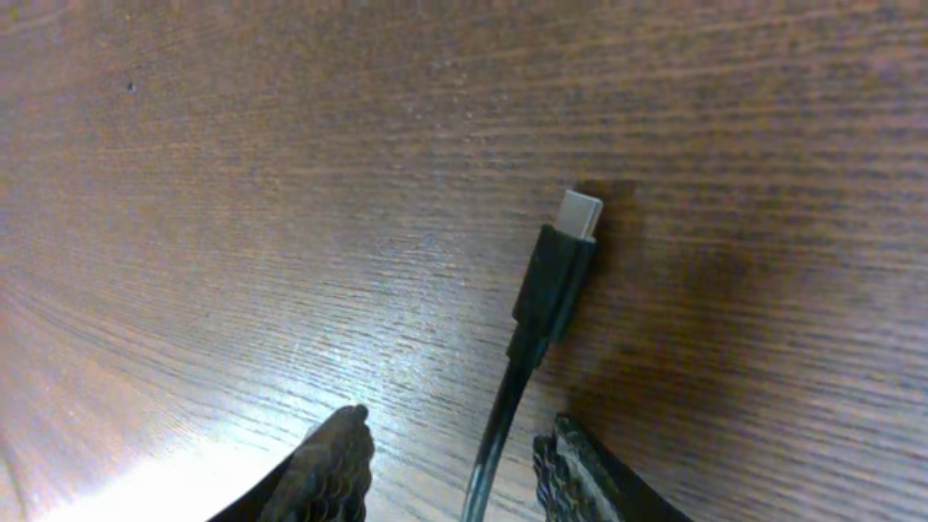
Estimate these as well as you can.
Q: in the tool frame, how should the end effector translate to align with the charger at (554, 283), in centimeters? Return JSON. Count right and up as positive.
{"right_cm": 1.7, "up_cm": 3.2}
